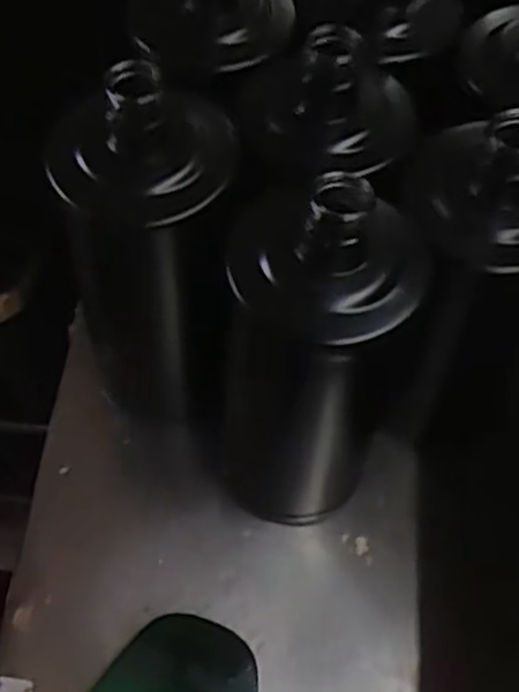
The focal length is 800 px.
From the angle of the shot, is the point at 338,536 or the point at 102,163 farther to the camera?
the point at 338,536

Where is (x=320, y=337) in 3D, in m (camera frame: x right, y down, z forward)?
(0.022, -0.003, 0.294)

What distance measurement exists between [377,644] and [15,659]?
18.1 cm

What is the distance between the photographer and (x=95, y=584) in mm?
401

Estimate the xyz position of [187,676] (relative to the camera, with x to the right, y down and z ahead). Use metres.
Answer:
(-0.035, 0.160, 0.372)

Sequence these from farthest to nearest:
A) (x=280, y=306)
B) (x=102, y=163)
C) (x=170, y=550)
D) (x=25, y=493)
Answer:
1. (x=25, y=493)
2. (x=170, y=550)
3. (x=102, y=163)
4. (x=280, y=306)

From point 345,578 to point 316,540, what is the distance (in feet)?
0.085

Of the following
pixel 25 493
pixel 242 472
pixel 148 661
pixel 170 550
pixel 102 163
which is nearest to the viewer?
pixel 102 163

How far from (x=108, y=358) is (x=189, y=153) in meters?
0.129

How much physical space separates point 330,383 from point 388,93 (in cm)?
15.8

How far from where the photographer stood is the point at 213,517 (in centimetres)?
43.0

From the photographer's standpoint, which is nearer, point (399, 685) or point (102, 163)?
point (102, 163)

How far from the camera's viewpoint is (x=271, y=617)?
15.46 inches

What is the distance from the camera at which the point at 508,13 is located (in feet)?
1.333

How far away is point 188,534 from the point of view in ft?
1.387

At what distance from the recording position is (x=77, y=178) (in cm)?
33.2

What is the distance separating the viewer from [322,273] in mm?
301

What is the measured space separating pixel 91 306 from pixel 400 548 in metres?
0.205

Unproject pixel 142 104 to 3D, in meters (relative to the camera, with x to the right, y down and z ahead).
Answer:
(-0.045, -0.092, 0.318)

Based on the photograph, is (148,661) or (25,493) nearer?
(148,661)

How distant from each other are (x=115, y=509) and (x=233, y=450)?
0.258ft

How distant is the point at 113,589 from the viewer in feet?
1.309

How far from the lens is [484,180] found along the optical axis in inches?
12.58
